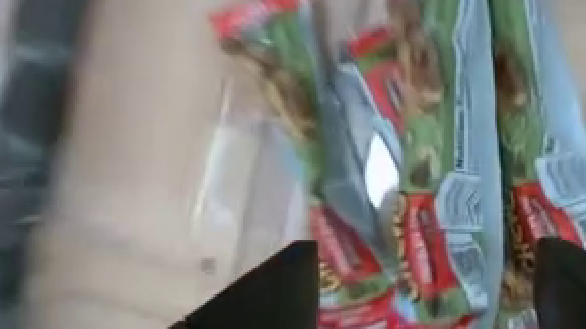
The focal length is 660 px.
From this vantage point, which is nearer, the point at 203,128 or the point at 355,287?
the point at 355,287

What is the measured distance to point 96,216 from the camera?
0.300 m

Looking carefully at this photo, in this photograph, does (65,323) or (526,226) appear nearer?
(526,226)

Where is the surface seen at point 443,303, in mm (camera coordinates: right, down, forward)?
(46, 42, 197)

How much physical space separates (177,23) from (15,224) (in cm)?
11.7

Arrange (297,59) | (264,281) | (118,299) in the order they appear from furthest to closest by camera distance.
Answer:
1. (118,299)
2. (297,59)
3. (264,281)

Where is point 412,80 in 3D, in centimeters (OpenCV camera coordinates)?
(3.9, -2.7, 20.7)

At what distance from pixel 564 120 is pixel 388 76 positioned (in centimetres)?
6.4

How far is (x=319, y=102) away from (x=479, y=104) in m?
0.068

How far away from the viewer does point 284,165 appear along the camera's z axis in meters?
0.273

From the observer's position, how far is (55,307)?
30.5 centimetres

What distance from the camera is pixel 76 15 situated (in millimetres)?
306

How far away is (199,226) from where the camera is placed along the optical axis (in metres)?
0.285

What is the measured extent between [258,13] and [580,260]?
0.199 meters

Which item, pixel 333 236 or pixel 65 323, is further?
pixel 65 323

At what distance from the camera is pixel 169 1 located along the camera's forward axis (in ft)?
0.957

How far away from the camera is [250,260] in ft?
0.911

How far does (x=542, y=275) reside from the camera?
97 millimetres

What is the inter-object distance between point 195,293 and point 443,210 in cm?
12.9

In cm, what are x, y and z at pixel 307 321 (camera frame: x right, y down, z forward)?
(0.2, 2.2, 9.5)

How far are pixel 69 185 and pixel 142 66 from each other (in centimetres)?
6.3

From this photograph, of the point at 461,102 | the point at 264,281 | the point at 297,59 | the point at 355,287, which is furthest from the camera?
the point at 297,59

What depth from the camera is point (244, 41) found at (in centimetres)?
27.5
